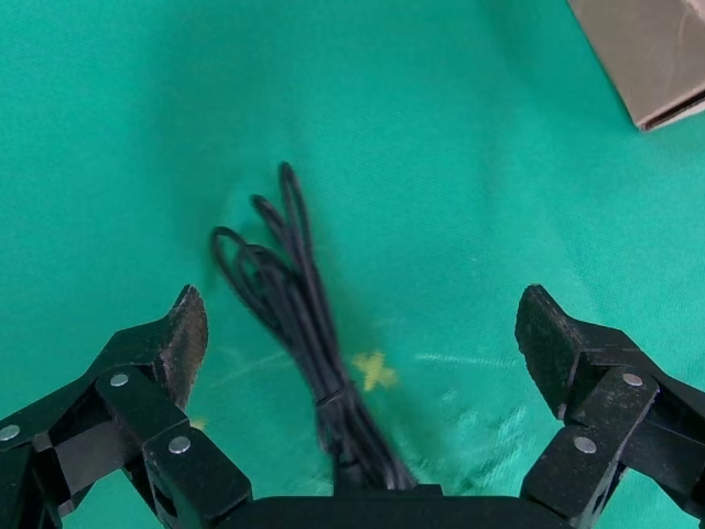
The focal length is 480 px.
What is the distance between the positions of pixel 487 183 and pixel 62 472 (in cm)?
16.9

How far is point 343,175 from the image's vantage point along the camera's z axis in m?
0.181

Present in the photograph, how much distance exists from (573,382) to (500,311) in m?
0.068

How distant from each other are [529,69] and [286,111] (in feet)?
0.354

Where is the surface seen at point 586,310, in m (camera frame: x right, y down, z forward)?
(0.092, 0.018, 0.193)

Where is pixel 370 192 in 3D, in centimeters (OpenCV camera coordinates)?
(0.7, -2.7, 18.2)

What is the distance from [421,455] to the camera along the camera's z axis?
167 millimetres

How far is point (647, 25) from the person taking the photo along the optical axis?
184 millimetres

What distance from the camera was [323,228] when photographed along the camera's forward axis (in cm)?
17.5

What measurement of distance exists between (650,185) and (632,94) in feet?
0.131

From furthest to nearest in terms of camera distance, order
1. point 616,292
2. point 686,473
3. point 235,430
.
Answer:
point 616,292 → point 235,430 → point 686,473

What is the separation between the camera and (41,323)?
0.483 feet

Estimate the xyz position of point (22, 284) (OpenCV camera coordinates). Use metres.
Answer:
(-0.106, 0.007, 0.148)

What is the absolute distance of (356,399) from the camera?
0.540ft

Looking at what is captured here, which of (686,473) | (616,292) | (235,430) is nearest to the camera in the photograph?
(686,473)

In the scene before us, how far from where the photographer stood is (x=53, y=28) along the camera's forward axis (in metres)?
0.166

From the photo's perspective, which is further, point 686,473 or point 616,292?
point 616,292

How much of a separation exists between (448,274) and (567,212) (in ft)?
0.199

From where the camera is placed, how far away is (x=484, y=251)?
0.618ft

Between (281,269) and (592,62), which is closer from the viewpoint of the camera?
(281,269)

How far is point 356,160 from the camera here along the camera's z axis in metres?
0.183

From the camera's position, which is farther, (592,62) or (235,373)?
(592,62)

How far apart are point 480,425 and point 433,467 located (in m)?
0.023
